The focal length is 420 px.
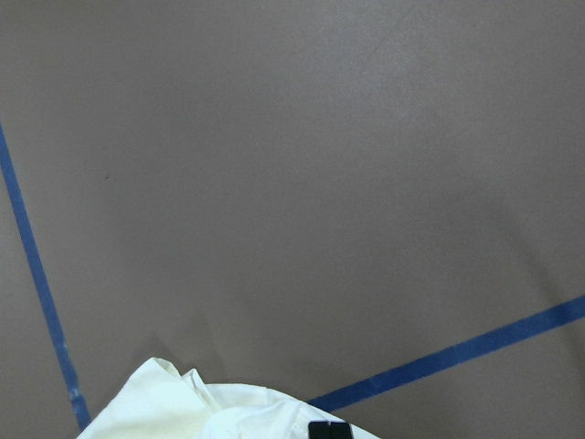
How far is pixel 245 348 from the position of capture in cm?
25.5

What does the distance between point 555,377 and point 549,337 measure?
0.020 meters

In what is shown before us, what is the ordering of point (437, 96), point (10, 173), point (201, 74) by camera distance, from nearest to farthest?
point (437, 96) → point (201, 74) → point (10, 173)

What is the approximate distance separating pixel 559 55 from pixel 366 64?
105 millimetres

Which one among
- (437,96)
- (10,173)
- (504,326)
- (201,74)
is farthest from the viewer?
(10,173)

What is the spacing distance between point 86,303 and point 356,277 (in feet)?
0.598

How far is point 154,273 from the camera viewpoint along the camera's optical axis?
0.904ft

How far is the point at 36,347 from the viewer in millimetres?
291

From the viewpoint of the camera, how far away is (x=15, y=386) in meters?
0.291

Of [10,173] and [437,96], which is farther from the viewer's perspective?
[10,173]

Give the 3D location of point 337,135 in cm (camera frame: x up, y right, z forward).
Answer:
(5.0, 2.7, 25.7)

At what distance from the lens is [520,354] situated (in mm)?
220

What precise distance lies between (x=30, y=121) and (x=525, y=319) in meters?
0.352

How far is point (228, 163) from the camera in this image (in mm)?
271

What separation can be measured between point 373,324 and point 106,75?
0.249m

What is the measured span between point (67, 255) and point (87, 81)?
12.5cm

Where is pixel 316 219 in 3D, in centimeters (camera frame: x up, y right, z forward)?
(-0.1, 1.4, 25.4)

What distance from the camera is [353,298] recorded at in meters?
0.243

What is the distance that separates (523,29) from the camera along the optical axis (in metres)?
0.238

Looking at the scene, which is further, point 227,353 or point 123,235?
point 123,235

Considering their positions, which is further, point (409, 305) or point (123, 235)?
point (123, 235)

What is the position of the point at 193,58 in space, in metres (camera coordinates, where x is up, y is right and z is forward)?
(0.108, -0.068, 0.286)

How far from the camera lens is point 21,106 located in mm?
316
